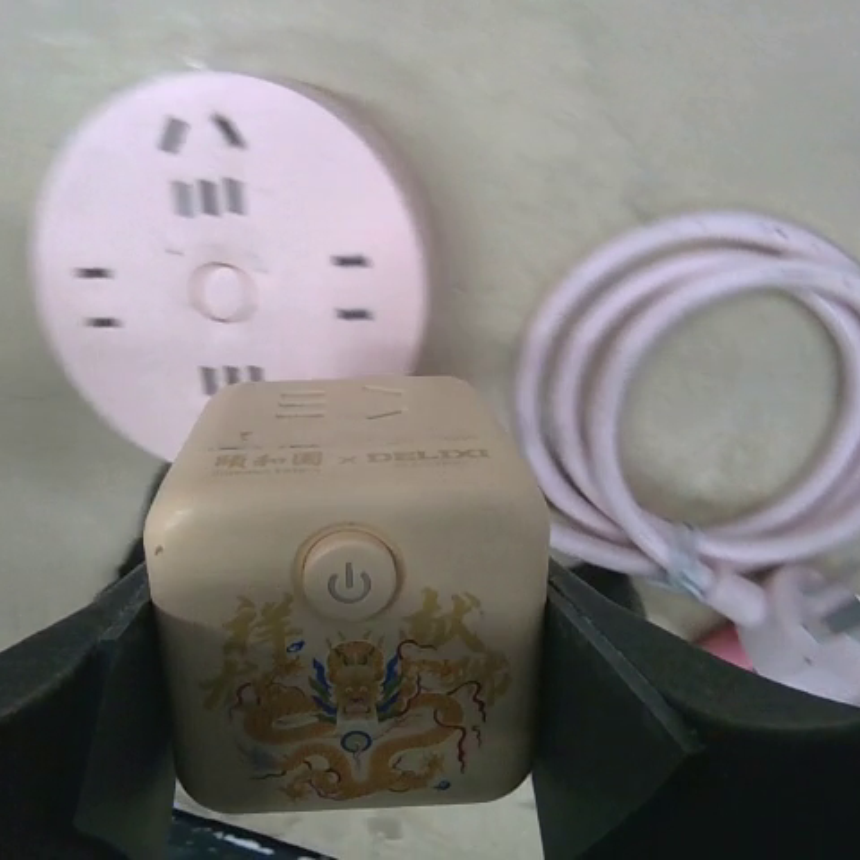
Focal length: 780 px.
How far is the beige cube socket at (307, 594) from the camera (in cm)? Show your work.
True span ≈ 5.4 cm
Edge pixels: (155, 602), (545, 584)
Apparent span = √((545 - 155)² + (602 - 584)²) = 390 px
Distance = focal length · true span / apparent span = 780 · 5.4 / 390 = 10.8 cm
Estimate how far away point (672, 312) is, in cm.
19.6
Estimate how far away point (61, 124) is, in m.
0.211
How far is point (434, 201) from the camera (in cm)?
20.2
